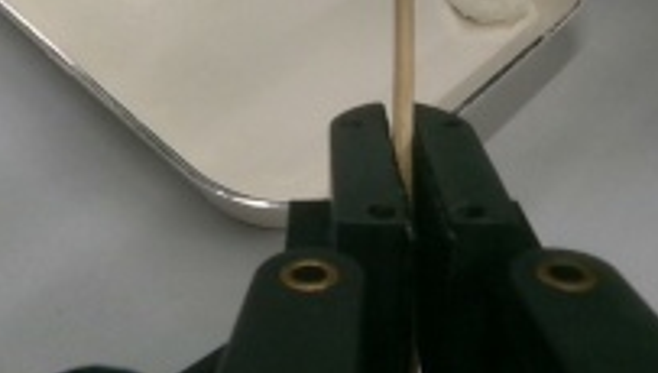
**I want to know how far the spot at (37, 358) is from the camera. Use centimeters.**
Somewhere near 14.1 centimeters.

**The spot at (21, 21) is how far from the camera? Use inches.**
I'd say 6.7 inches.

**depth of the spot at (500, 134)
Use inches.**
The spot at (500, 134) sits about 7.7 inches away.

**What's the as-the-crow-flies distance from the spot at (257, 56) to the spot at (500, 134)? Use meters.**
Best guess: 0.072 meters.

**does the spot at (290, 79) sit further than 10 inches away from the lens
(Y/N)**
N

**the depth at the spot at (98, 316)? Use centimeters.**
14.8 centimeters.

